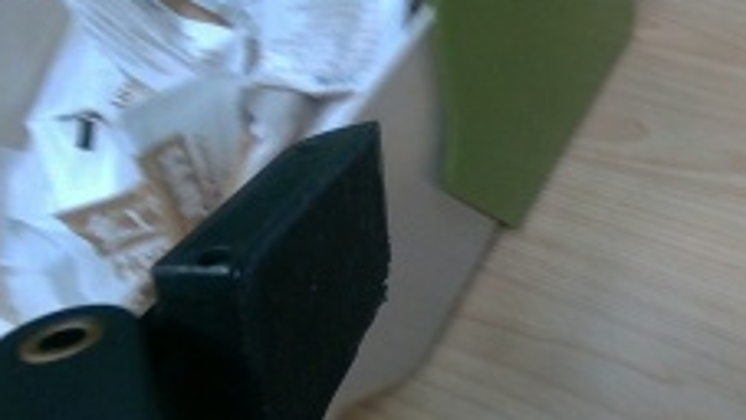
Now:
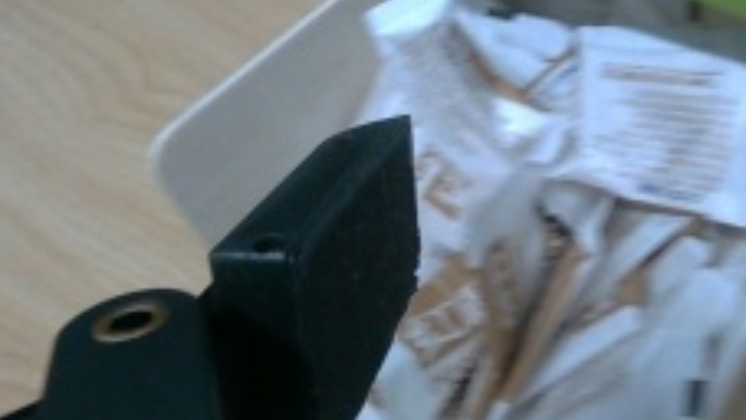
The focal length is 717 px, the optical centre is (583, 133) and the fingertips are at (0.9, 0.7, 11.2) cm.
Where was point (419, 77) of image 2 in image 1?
[88, 2]
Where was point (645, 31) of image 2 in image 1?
out of view
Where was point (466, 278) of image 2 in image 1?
[149, 175]
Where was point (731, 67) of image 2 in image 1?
out of view
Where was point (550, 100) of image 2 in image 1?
[237, 17]
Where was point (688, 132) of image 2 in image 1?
[348, 24]
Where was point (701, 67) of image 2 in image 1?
out of view
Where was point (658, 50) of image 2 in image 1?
out of view
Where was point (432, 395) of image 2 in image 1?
[119, 281]
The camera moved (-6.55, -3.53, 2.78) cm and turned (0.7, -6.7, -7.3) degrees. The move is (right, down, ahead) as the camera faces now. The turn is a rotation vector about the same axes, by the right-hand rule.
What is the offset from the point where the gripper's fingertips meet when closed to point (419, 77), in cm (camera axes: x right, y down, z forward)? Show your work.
Match in image 1: (88, 2)
Lens distortion: small
Without the rotation = (88, 2) rotated by (-0.7, 6.7, 7.3) degrees = (222, -33)
Shift in x = 222 - 419 = -197 px
Pixels from centre = 222 - 583 = -361 px
Depth = (focal length × move right - pixels from centre × move ahead) / shift = (717 × (-6.55) - (-361) × 2.78) / (-197) = (-4696.35 - (-1003.58)) / (-197) = -3692.77 / (-197) = 18.7 cm
Right of the camera = (x - centre x) × depth / focal length = (419 - 583) × 18.7 / 717 = -4.3 cm
Down from the camera = (y - centre y) × depth / focal length = (77 - 133) × 18.7 / 717 = -1.5 cm
From the fingertips = (right, down, depth) - fingertips = (-4.3, -1.5, 18.7) - (0.9, 0.7, 11.2) = (-5.2, -2.2, 7.5) cm
Is that point where the fingertips would close? no
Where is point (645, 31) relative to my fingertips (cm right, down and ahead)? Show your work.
Match in image 1: out of view, so can't triangulate
Depth by eye ≈ 19.6 cm
Right of the camera = (x - centre x) × depth / focal length = (645 - 583) × 19.6 / 717 = 1.7 cm
Down from the camera = (y - centre y) × depth / focal length = (31 - 133) × 19.6 / 717 = -2.8 cm
From the fingertips = (right, down, depth) - fingertips = (1.7, -2.8, 19.6) - (0.9, 0.7, 11.2) = (0.8, -3.5, 8.4) cm
Is that point where the fingertips would close? no
